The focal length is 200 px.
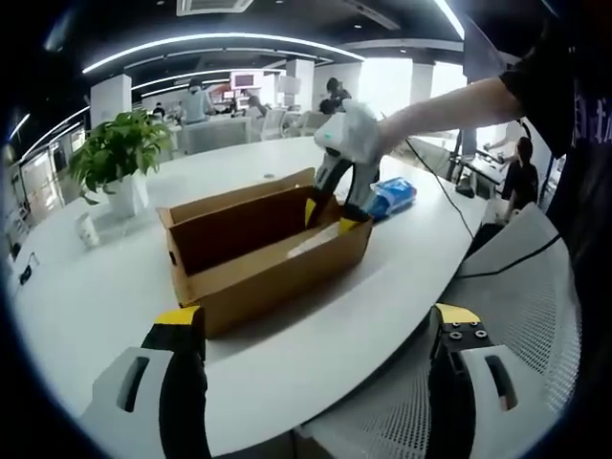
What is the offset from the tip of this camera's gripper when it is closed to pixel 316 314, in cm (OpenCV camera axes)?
(0.6, 7.7, 14.0)

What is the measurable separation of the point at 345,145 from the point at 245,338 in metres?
0.28

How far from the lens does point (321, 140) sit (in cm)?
24.2

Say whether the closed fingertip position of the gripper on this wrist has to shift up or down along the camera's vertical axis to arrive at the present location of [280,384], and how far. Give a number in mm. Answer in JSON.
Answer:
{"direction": "down", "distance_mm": 136}

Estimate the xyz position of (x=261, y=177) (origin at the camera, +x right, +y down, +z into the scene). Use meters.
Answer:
(-0.177, -0.155, 0.660)

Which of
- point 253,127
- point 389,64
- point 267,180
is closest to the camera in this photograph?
point 267,180

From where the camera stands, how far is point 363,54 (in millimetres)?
4094

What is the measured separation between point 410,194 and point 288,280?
44.2 cm

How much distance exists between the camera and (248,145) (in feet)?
3.48

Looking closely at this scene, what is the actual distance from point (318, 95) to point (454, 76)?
426.5 centimetres

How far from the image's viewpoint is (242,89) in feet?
9.05

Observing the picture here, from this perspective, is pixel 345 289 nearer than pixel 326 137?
No

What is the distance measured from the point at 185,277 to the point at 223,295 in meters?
0.13

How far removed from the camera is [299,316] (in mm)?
261

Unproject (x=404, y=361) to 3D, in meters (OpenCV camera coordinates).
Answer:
(0.118, 0.181, 0.199)

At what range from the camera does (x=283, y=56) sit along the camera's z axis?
15.027 feet

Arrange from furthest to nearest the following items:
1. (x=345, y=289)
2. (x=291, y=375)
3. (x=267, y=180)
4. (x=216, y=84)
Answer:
1. (x=216, y=84)
2. (x=267, y=180)
3. (x=345, y=289)
4. (x=291, y=375)

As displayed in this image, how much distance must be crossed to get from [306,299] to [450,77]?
5.50 meters

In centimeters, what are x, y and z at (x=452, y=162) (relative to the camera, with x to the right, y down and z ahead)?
(78.3, -34.3, 90.9)

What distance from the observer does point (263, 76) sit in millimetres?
2836

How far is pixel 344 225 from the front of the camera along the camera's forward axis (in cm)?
30.4

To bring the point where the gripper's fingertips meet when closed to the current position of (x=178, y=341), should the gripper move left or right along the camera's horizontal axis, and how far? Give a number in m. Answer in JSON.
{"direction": "left", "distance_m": 0.056}

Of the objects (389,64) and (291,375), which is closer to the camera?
(291,375)

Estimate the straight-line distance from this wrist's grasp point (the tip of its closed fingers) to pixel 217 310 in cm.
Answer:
13.9

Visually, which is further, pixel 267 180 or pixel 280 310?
pixel 267 180

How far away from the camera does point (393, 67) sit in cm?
386.0

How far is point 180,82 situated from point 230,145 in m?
5.99
